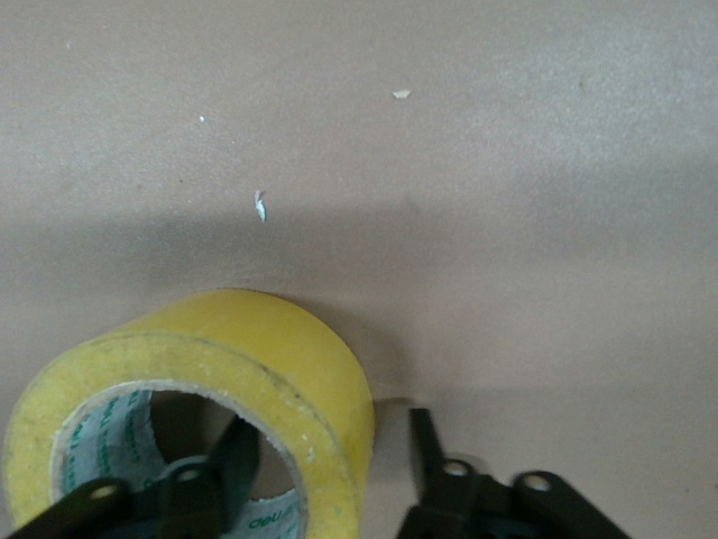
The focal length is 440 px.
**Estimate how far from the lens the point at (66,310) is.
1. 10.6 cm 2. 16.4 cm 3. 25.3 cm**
2.

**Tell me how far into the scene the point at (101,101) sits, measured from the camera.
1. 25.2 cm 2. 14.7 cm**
2.

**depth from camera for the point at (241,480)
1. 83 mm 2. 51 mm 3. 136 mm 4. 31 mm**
3.

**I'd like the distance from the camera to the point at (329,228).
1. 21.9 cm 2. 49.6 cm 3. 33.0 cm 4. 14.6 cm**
4.

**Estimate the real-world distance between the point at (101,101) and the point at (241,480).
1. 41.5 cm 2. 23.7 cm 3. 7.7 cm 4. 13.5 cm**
4.

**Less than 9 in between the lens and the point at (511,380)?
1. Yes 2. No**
1.

